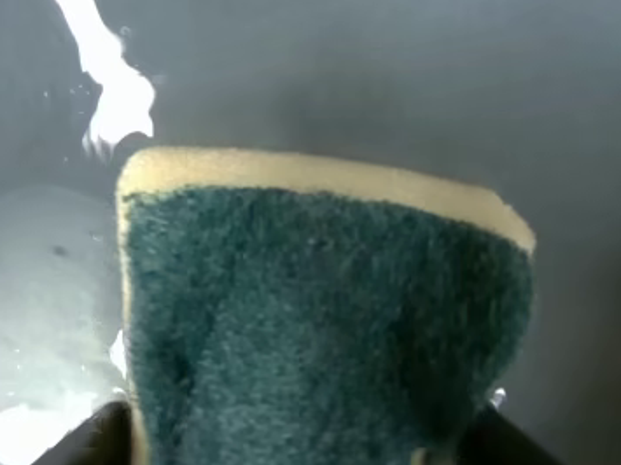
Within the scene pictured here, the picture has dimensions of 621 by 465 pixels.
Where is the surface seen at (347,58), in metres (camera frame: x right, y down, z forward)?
(0.006, -0.027, 0.088)

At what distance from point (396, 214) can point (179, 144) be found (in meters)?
0.040

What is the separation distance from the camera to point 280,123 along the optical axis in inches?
3.53

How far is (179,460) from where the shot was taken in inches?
2.88

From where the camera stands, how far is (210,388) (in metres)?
0.071

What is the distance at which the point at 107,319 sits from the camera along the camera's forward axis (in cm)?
9.5

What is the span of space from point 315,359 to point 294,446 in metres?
0.012

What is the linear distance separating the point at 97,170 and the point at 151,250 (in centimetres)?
2.9

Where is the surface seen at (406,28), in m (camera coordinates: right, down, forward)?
(0.015, -0.031, 0.087)

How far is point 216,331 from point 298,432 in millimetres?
17

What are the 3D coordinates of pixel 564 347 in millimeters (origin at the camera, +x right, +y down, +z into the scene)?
(43, 19, 96)

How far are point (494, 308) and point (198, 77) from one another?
0.055 m

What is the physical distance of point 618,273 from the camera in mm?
94

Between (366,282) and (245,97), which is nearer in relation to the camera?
(366,282)

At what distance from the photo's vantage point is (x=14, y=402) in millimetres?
97

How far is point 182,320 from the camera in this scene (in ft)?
0.230

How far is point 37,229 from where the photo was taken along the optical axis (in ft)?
0.302

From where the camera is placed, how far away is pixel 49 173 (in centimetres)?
9.0

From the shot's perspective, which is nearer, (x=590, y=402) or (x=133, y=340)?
(x=133, y=340)

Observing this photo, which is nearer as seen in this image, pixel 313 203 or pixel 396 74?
pixel 313 203
